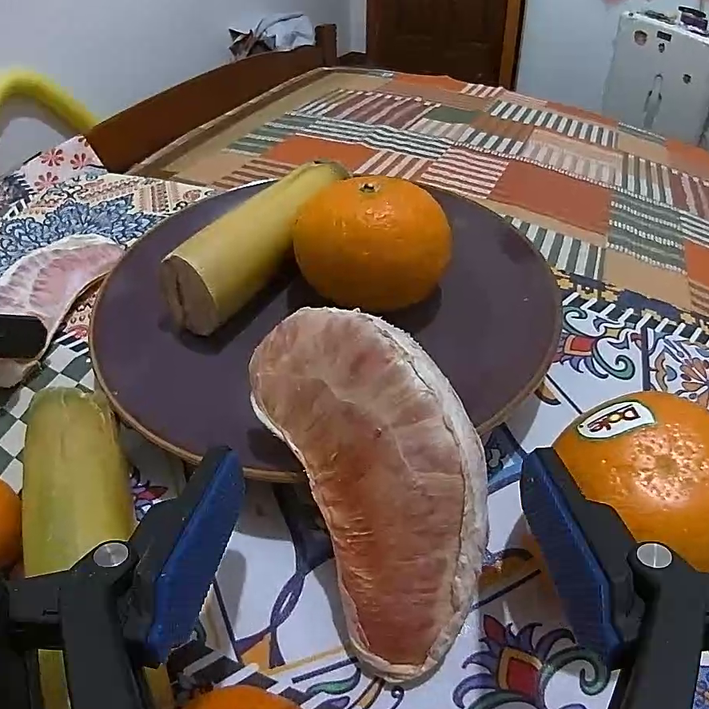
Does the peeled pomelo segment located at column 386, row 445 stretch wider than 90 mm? no
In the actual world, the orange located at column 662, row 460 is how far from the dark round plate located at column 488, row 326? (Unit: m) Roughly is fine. It's about 0.10 m.
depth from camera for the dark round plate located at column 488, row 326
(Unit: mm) I'd estimate 195 mm.
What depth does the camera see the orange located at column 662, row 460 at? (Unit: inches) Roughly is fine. The orange located at column 662, row 460 sits about 4 in away.
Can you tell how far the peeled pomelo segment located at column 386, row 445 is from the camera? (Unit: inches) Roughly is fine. It's roughly 5 in from the lens.
